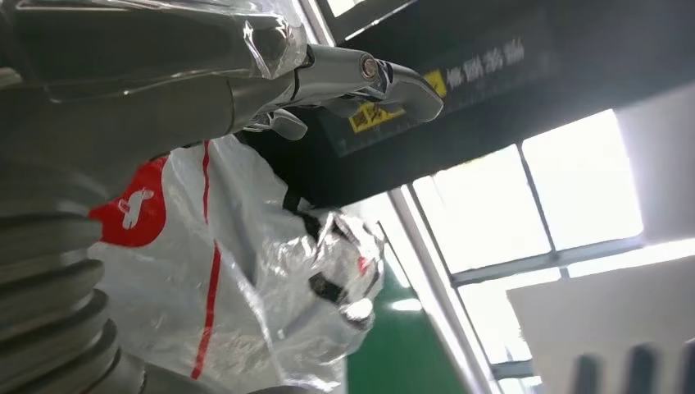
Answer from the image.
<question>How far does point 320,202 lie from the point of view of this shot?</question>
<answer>about 16.1 in</answer>
